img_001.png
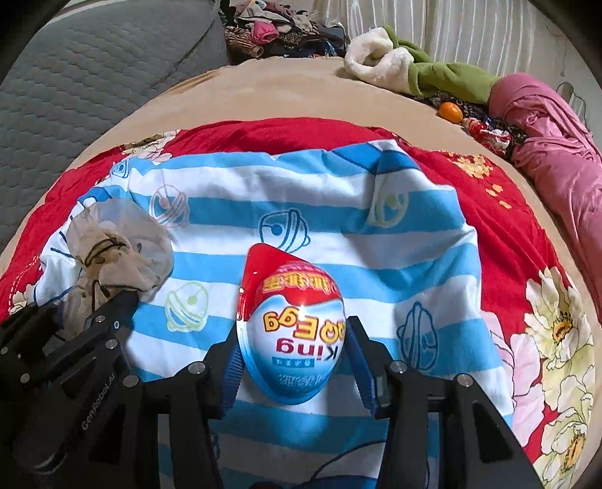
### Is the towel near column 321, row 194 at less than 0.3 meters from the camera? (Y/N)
Y

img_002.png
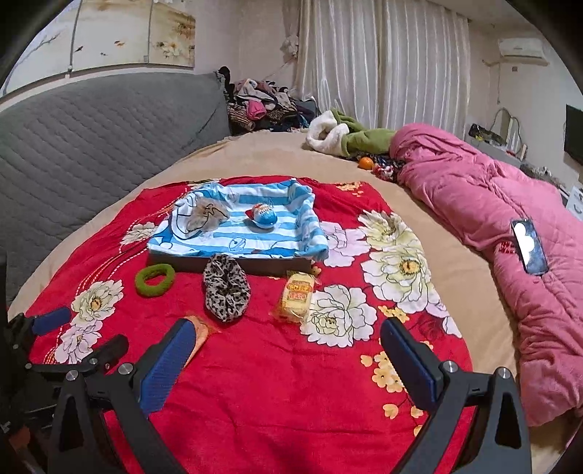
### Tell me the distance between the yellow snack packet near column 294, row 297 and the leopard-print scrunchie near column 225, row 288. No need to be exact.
~0.10 meters

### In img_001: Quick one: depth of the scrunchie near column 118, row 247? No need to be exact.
~0.12 meters

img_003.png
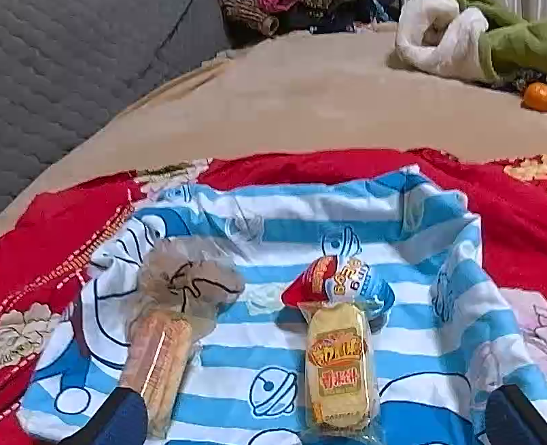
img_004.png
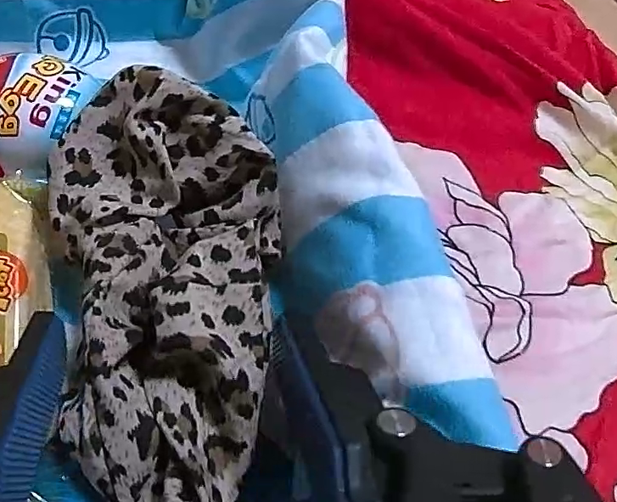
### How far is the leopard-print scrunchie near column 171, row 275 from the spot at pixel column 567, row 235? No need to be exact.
~0.16 meters

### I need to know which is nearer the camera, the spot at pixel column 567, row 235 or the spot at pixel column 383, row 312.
the spot at pixel column 383, row 312

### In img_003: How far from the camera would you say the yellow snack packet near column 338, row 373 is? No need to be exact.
~0.23 meters

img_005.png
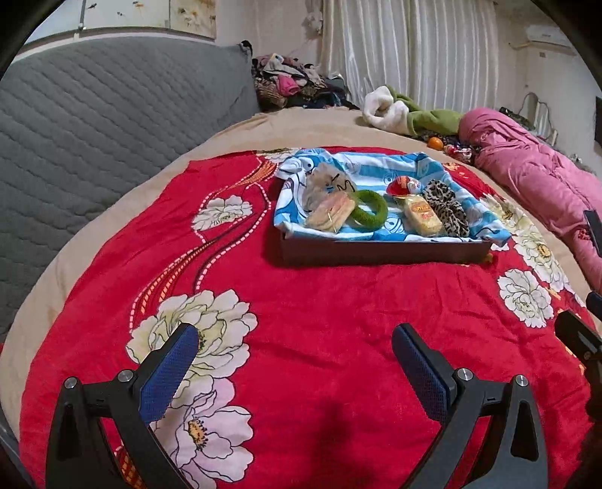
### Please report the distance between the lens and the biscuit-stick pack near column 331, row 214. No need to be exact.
~0.27 meters

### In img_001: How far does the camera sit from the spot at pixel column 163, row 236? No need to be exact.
~0.15 meters

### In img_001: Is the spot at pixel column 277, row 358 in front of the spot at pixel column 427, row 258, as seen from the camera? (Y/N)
Y

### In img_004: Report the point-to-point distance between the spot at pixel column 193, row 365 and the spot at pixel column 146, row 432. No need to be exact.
~0.02 meters

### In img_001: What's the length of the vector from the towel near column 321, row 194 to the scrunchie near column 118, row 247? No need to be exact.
~0.14 meters

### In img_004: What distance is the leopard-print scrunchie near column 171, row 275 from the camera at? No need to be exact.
~0.11 meters

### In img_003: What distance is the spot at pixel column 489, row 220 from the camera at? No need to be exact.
~0.34 meters

